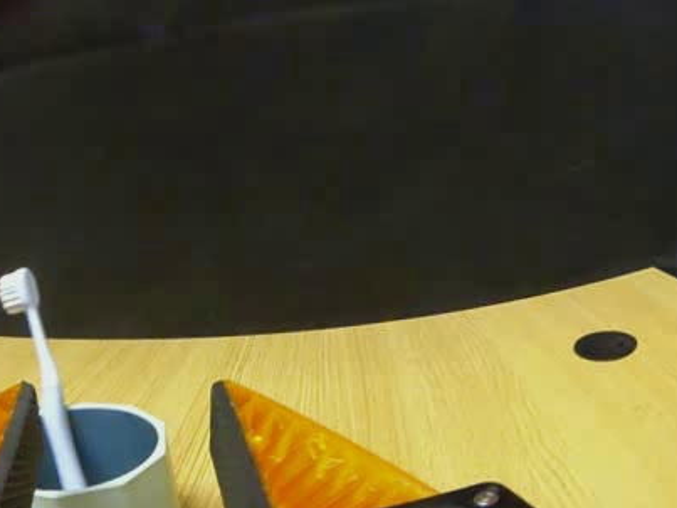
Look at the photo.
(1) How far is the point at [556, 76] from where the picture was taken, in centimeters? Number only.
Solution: 38.6
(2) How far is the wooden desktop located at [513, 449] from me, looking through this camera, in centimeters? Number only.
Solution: 27.1
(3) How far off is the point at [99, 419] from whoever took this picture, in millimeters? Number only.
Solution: 197
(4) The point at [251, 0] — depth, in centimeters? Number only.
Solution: 35.3
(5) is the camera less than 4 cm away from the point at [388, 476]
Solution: Nope.
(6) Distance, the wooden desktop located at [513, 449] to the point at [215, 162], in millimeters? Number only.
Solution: 320
